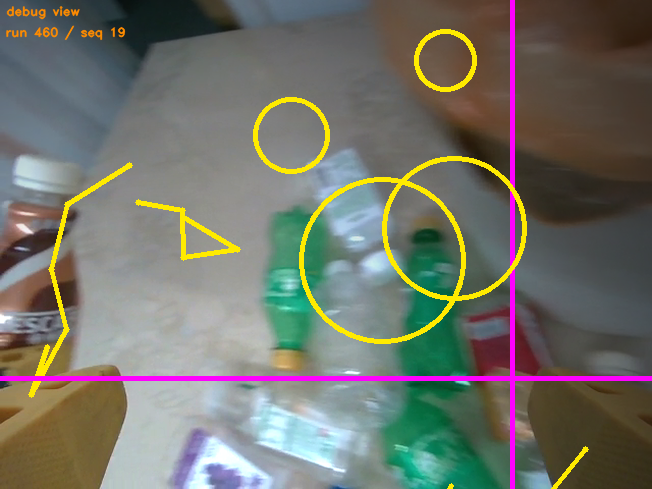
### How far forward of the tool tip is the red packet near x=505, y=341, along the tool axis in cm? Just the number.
15.5

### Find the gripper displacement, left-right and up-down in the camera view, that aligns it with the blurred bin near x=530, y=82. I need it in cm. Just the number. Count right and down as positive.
[+4.8, -6.4]

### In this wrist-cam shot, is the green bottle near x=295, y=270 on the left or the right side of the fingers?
left

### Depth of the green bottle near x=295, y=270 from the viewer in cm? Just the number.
37.6

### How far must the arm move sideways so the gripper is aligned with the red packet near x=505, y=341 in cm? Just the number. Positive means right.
+12.7

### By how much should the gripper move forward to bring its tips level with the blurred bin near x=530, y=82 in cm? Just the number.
3.4

